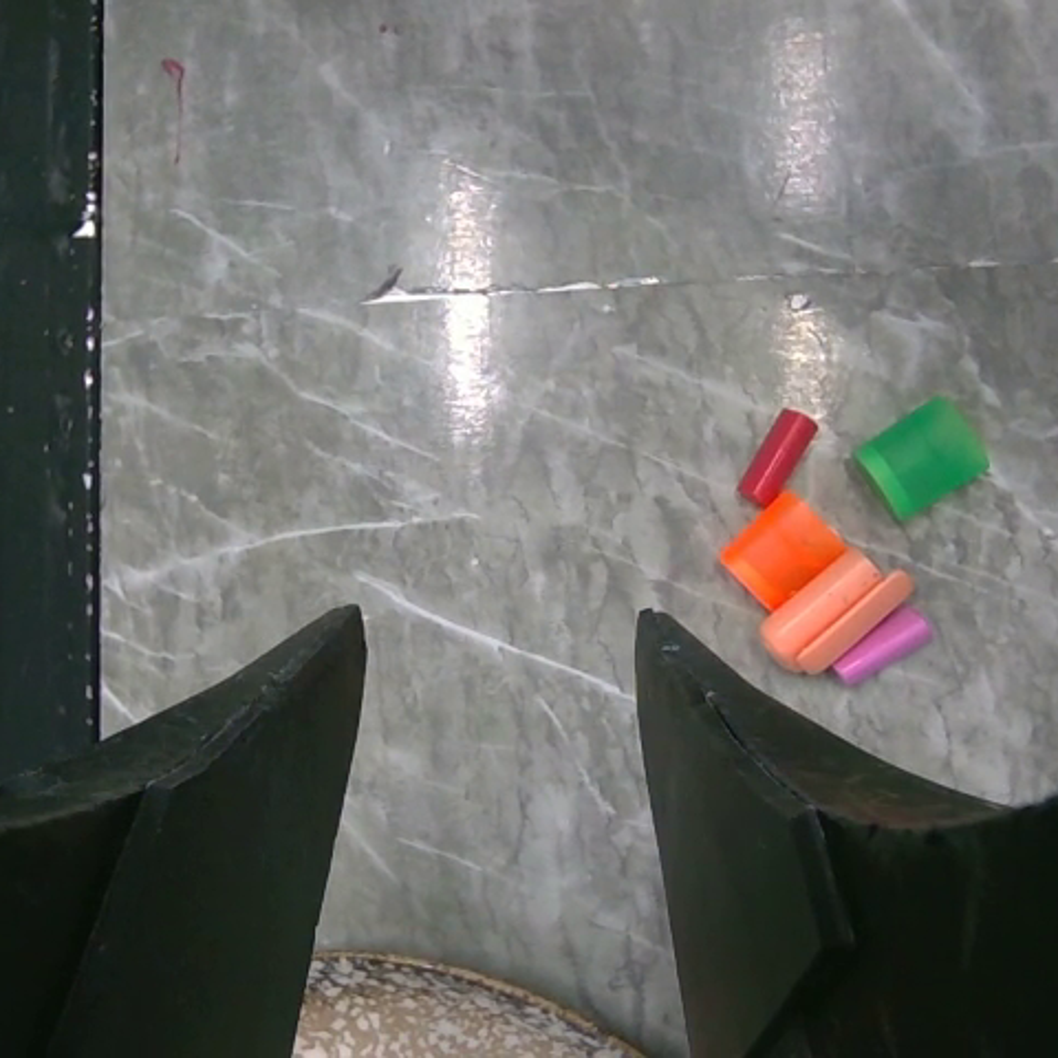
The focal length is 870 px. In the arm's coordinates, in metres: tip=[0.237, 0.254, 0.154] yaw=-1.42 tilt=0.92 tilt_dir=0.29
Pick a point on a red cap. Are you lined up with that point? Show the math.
Red cap: at (790, 435)
Going straight down, the gripper lands at: (593, 593)
Gap right in the image ≈ 0.062 m
Gap up in the image ≈ 0.050 m
Image right, in the arm's axes = (cos(yaw), sin(yaw)) = (cos(-1.42), sin(-1.42)) = (0.150, -0.989)
Image up, in the arm's axes = (-sin(yaw), cos(yaw)) = (0.989, 0.150)
Move = gap right × image right + gap up × image up = 0.062 × (0.150, -0.989) + 0.050 × (0.989, 0.150) = (0.059, -0.054) m
New position = tip + move = (0.237, 0.254) + (0.059, -0.054) = (0.296, 0.200) m
Distance to move = √(0.059² + (-0.054)²) = 0.080 m
Lined up (within 0.02 m)? 0.080 ≥ 0.02, so no
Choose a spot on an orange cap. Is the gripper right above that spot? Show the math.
Orange cap: at (785, 545)
Going straight down, the gripper lands at: (593, 593)
Gap right in the image ≈ 0.061 m
Gap up in the image ≈ 0.015 m
Image right, in the arm's axes = (cos(yaw), sin(yaw)) = (cos(-1.42), sin(-1.42)) = (0.150, -0.989)
Image up, in the arm's axes = (-sin(yaw), cos(yaw)) = (0.989, 0.150)
Move = gap right × image right + gap up × image up = 0.061 × (0.150, -0.989) + 0.015 × (0.989, 0.150) = (0.024, -0.058) m
New position = tip + move = (0.237, 0.254) + (0.024, -0.058) = (0.261, 0.196) m
Distance to move = √(0.024² + (-0.058)²) = 0.063 m
Lined up (within 0.02 m)? 0.063 ≥ 0.02, so no
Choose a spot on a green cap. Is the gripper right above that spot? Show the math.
Green cap: at (922, 457)
Going straight down, the gripper lands at: (593, 593)
Gap right in the image ≈ 0.100 m
Gap up in the image ≈ 0.041 m
Image right, in the arm's axes = (cos(yaw), sin(yaw)) = (cos(-1.42), sin(-1.42)) = (0.150, -0.989)
Image up, in the arm's axes = (-sin(yaw), cos(yaw)) = (0.989, 0.150)
Move = gap right × image right + gap up × image up = 0.100 × (0.150, -0.989) + 0.041 × (0.989, 0.150) = (0.056, -0.093) m
New position = tip + move = (0.237, 0.254) + (0.056, -0.093) = (0.293, 0.161) m
Distance to move = √(0.056² + (-0.093)²) = 0.109 m
Lined up (within 0.02 m)? 0.109 ≥ 0.02, so no
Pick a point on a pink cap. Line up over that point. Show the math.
Pink cap: at (902, 633)
Going straight down, the gripper lands at: (593, 593)
Gap right in the image ≈ 0.094 m
Gap up in the image ≈ -0.011 m
Image right, in the arm's axes = (cos(yaw), sin(yaw)) = (cos(-1.42), sin(-1.42)) = (0.150, -0.989)
Image up, in the arm's axes = (-sin(yaw), cos(yaw)) = (0.989, 0.150)
Move = gap right × image right + gap up × image up = 0.094 × (0.150, -0.989) + (-0.011) × (0.989, 0.150) = (0.003, -0.095) m
New position = tip + move = (0.237, 0.254) + (0.003, -0.095) = (0.240, 0.159) m
Distance to move = √(0.003² + (-0.095)²) = 0.095 m
Lined up before moving (within 0.02 m)? 0.095 ≥ 0.02, so no
